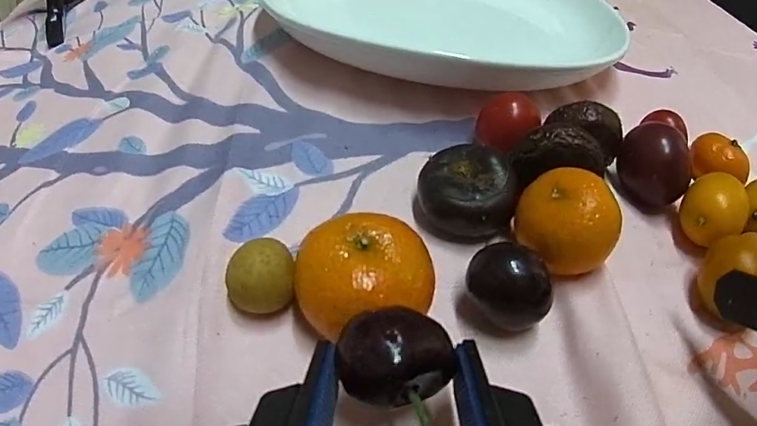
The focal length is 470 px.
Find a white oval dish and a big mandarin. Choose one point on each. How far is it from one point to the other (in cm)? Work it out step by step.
White oval dish: pixel (441, 14), depth ≈ 31.5 cm
Big mandarin: pixel (357, 263), depth ≈ 13.4 cm
Gap in the image plane ≈ 17.6 cm
Depth gap = 31.5 - 13.4 = 18.1 cm
Straight-line distance = √(gap in the image plane² + depth gap²) = √(17.6² + 18.1²) = 25.2 cm
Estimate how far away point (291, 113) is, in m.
0.23
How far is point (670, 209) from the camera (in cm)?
20.3
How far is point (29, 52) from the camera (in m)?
0.29
